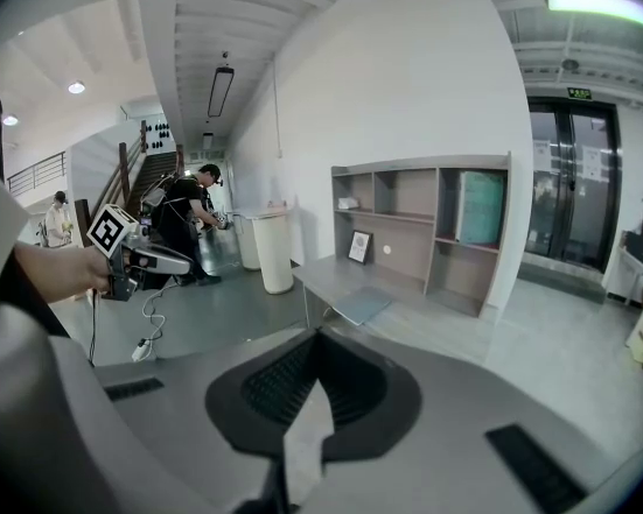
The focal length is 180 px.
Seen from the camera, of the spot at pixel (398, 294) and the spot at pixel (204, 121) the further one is the spot at pixel (204, 121).
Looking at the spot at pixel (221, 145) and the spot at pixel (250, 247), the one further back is the spot at pixel (221, 145).
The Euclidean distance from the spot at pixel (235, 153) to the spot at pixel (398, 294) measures 4.19 m.
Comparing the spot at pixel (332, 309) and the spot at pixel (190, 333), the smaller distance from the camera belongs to the spot at pixel (332, 309).
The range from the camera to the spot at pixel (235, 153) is 3.29 m.
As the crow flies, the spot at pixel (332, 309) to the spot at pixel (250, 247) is 1.51 m.
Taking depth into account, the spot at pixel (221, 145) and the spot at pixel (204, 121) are 1.25 m apart.
